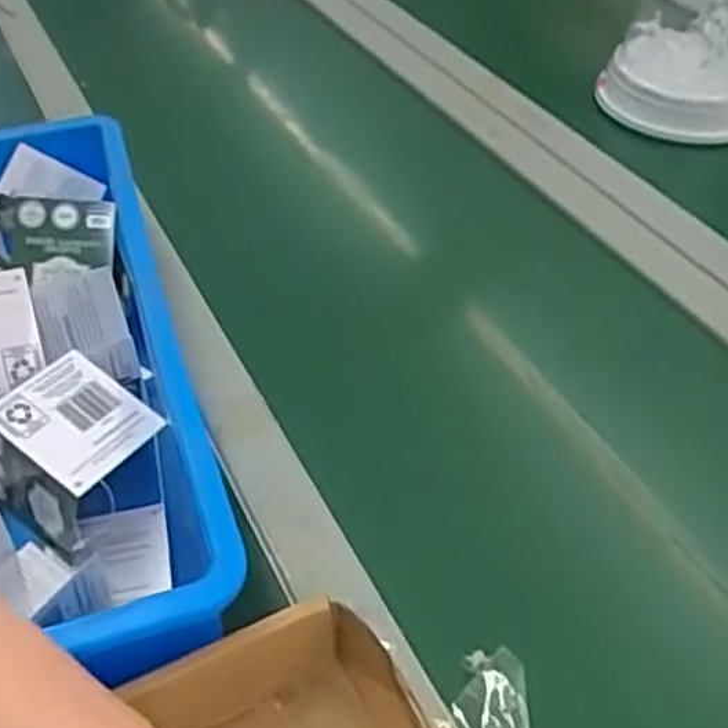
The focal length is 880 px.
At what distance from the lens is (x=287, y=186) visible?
190.0cm

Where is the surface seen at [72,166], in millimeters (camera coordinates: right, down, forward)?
(-219, -149, 633)

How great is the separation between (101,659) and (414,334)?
1835mm

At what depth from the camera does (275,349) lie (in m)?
2.351

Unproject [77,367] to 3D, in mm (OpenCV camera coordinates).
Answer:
(-155, 1, 465)

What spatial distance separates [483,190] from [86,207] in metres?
1.162

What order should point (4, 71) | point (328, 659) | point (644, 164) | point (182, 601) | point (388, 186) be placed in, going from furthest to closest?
point (388, 186)
point (4, 71)
point (644, 164)
point (328, 659)
point (182, 601)

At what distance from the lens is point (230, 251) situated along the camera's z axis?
217.4cm

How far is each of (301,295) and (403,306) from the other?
0.862 ft

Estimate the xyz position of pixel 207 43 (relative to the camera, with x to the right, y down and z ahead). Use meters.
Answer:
(-0.280, -0.572, 1.501)

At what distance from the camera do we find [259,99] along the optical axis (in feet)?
5.370

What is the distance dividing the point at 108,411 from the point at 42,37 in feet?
2.377

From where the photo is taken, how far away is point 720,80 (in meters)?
0.764

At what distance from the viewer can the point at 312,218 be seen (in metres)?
2.026

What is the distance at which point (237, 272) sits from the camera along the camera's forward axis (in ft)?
7.227

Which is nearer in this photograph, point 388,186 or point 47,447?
point 47,447

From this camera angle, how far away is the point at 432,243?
191.3cm

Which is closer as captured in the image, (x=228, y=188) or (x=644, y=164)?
(x=644, y=164)

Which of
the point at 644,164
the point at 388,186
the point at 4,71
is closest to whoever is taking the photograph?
the point at 644,164

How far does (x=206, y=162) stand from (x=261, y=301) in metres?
0.427

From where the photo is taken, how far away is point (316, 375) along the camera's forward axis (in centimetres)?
234.8

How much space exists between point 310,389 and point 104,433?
1.899 metres

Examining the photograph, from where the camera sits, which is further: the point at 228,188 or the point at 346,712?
the point at 228,188
